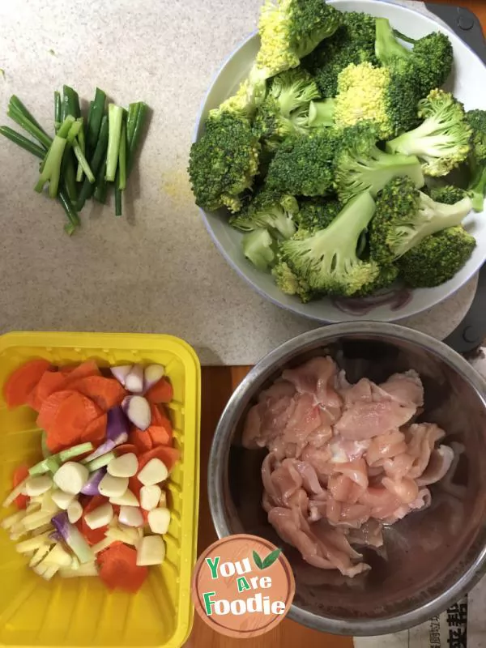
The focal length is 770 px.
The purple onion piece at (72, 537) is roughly 0.4 inches across.
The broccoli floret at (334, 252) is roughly 2.2 inches across.
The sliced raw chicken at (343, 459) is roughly 5.5 inches across.
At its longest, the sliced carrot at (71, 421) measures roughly 1.7 inches.
